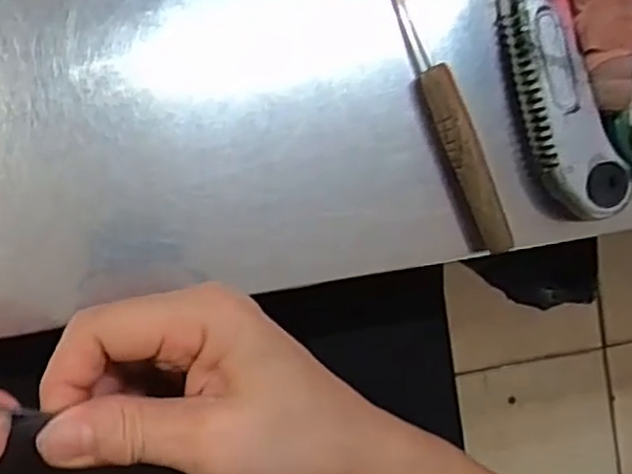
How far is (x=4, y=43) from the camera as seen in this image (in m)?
0.323

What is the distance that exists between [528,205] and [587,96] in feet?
0.203

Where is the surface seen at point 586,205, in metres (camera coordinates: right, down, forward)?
(0.136, -0.014, 0.391)

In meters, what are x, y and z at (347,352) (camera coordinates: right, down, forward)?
(0.025, 0.103, 0.610)

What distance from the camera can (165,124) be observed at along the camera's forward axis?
13.56 inches

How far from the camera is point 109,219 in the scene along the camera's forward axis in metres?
0.335

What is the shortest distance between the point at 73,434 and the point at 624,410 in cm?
137.4

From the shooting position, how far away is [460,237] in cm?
39.7

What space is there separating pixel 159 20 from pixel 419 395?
1.167 feet

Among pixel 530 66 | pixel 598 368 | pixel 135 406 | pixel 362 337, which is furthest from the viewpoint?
pixel 598 368

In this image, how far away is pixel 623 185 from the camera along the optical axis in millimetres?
396

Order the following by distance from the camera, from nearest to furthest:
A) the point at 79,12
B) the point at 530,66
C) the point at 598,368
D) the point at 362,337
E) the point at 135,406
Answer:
1. the point at 135,406
2. the point at 79,12
3. the point at 530,66
4. the point at 362,337
5. the point at 598,368

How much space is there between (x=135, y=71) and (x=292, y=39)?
3.26 inches

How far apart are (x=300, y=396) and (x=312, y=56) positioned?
0.203m

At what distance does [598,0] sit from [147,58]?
0.766ft

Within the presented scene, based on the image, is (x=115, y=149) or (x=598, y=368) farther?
(x=598, y=368)

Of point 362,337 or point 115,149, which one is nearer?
point 115,149

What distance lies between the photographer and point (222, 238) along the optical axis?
349mm

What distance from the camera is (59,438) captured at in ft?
0.676

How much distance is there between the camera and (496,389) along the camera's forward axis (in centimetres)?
131.8

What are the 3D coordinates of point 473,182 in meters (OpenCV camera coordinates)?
(0.077, -0.026, 0.376)

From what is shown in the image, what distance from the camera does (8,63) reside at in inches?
12.71

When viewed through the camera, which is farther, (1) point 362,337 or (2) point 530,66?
(1) point 362,337
